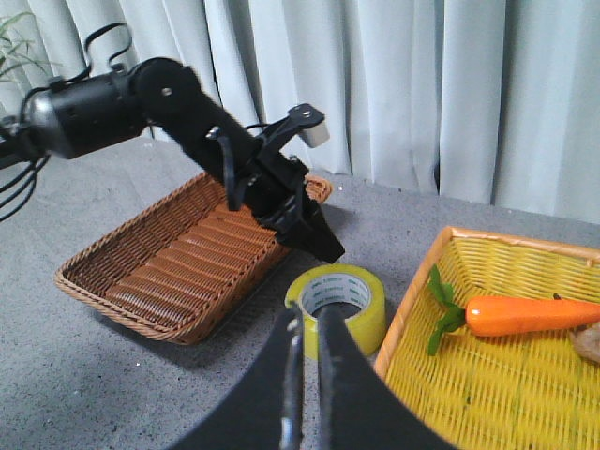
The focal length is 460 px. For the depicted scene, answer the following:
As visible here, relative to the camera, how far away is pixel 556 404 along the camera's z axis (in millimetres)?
414

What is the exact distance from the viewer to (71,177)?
985mm

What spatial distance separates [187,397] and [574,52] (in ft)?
1.888

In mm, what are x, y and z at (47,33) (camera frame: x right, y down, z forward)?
(-589, -418, 1063)

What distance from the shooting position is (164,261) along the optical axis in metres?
0.668

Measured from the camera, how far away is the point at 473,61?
0.592 m

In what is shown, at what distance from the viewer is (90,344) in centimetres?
56.8

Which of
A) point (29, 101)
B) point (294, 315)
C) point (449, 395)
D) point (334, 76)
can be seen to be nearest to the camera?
point (294, 315)

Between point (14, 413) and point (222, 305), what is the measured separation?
0.247 metres

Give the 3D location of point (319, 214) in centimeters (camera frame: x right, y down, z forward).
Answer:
(1.5, -0.1, 44.2)

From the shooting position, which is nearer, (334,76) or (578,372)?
(578,372)

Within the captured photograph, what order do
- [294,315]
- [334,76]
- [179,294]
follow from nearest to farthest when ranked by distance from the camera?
[294,315] < [179,294] < [334,76]

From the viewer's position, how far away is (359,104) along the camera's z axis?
75.4 cm

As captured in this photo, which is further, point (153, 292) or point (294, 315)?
point (153, 292)

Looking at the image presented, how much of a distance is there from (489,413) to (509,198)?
373 millimetres

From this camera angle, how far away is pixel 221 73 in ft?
2.786

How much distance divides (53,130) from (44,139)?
0.044 feet

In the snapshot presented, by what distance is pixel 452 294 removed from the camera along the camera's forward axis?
0.499 m

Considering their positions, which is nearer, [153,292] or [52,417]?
[52,417]

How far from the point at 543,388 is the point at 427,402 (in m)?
0.108

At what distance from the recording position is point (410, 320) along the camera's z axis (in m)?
0.452

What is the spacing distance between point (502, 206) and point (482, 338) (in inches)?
10.73

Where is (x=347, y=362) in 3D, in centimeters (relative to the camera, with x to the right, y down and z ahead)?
(0.8, 2.7, 8.4)
